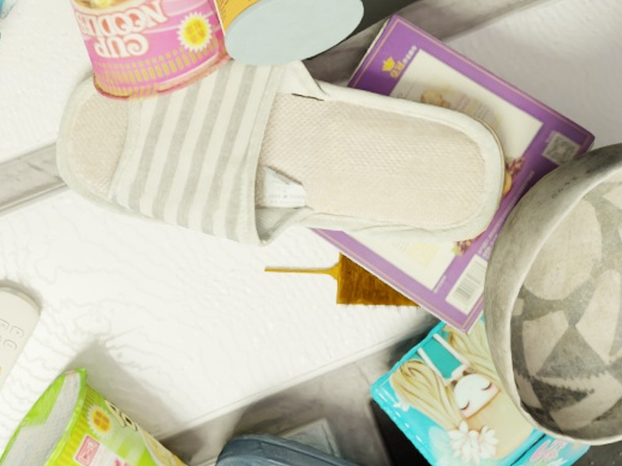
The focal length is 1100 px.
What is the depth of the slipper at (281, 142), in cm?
65.6
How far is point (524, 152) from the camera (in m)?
0.663
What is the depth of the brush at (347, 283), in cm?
72.4
